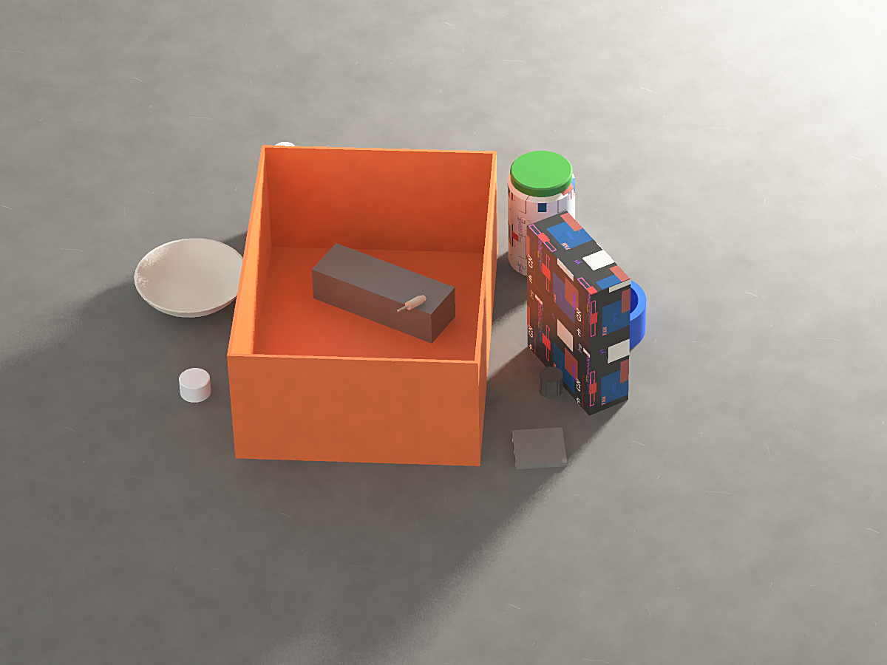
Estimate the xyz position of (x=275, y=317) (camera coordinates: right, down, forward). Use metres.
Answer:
(-0.215, -0.019, 4.518)

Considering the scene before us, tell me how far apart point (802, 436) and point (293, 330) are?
664mm

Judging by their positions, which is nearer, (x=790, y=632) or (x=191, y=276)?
(x=790, y=632)

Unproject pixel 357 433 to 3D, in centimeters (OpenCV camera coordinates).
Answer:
(-10.4, 12.2, 428.8)

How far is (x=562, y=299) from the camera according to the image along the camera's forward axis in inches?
170.03

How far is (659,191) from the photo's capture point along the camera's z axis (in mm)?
4694

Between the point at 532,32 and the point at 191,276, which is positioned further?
the point at 532,32

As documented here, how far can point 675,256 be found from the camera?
4.59m

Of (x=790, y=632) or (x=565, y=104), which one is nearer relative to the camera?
(x=790, y=632)

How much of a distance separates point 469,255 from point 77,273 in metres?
0.51

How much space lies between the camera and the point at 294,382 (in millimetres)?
4238

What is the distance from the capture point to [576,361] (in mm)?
4350

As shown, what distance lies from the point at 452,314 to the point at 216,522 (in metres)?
0.46

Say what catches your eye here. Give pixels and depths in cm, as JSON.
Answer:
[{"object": "bowl", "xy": [189, 277], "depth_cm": 457.7}, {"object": "cap", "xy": [551, 382], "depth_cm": 438.1}]

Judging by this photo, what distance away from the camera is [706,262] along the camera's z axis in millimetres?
4585

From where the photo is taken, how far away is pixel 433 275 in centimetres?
457.2

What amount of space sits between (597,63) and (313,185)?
1.815 feet

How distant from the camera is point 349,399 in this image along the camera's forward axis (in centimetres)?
425.1
